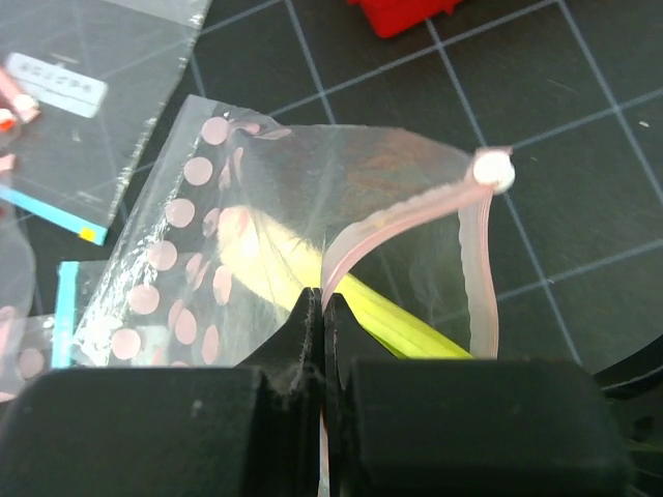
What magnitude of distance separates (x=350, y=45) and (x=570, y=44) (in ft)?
0.59

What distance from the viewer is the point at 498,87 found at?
0.33 m

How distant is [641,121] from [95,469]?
15.73 inches

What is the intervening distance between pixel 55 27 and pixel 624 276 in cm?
56.8

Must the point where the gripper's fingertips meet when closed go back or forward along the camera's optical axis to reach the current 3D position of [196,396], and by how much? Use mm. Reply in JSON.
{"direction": "back", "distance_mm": 117}

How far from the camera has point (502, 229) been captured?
317mm

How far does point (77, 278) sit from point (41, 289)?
0.123 ft

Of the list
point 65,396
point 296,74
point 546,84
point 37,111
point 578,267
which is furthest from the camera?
point 37,111

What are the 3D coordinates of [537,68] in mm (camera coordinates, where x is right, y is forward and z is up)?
(168, 330, 149)

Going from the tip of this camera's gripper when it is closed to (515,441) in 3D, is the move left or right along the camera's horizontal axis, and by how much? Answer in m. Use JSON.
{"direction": "right", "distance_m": 0.017}

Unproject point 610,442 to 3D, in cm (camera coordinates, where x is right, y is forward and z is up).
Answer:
(2.1, 3.0, -1.5)

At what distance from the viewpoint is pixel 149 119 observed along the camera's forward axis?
1.243 ft

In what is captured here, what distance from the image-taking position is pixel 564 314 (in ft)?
0.99

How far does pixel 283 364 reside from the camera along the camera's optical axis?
8.1cm

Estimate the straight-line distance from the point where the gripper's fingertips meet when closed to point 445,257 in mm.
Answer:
203

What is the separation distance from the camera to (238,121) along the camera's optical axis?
364 millimetres

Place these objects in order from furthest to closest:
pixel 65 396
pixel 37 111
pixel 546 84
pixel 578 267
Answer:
1. pixel 37 111
2. pixel 546 84
3. pixel 578 267
4. pixel 65 396

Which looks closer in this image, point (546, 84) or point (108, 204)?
point (546, 84)

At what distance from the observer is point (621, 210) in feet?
1.00

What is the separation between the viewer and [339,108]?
0.35 meters

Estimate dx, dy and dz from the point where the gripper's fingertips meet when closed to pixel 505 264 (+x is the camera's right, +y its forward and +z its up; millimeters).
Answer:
(137, 164, 7)

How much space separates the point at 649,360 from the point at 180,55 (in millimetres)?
416

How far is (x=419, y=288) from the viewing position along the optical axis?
32.7 cm

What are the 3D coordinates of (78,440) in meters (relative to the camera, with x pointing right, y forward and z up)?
(-0.019, 0.030, -0.014)

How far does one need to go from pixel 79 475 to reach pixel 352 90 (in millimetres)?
361

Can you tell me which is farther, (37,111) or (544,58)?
(37,111)

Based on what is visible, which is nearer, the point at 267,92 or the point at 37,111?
the point at 267,92
